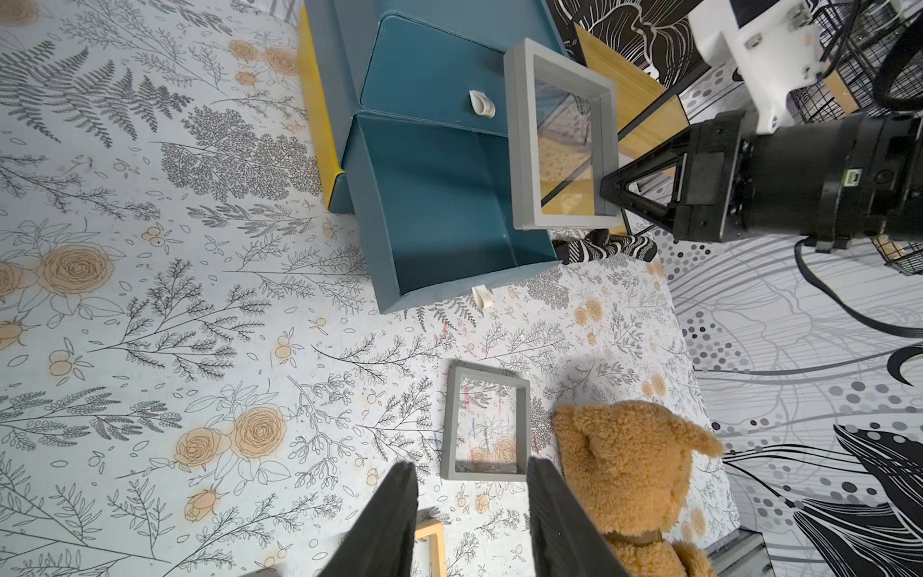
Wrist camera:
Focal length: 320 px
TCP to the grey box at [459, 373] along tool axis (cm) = 23.6
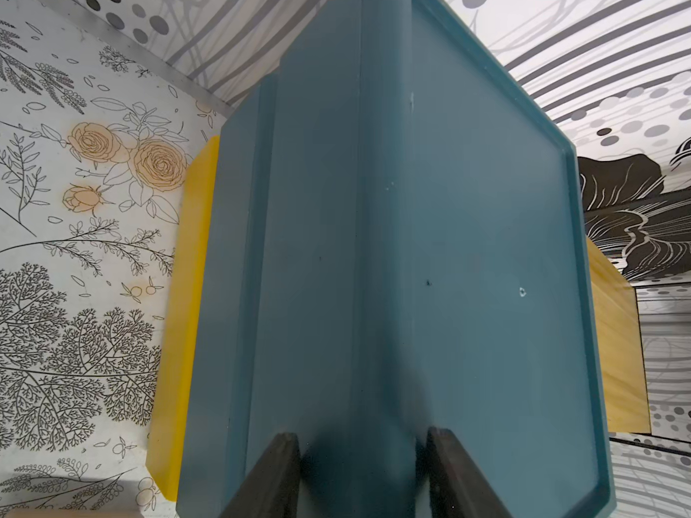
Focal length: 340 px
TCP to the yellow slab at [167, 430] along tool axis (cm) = 7.3
